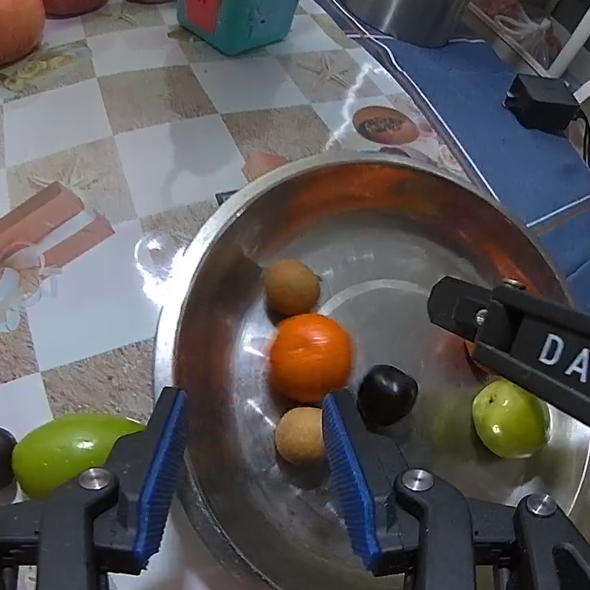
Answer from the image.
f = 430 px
Query: Can you tell whether the small orange near (311, 350) is broader than 5 cm?
A: Yes B: No
Result: B
Query: What distance separates the green fruit near (71, 444) from the camera?
A: 6.6 cm B: 13.5 cm C: 55.4 cm D: 27.3 cm
Result: B
Query: Which of the two, the small orange near (311, 350) or the teal box, is further from the camera?
A: the teal box B: the small orange
Result: A
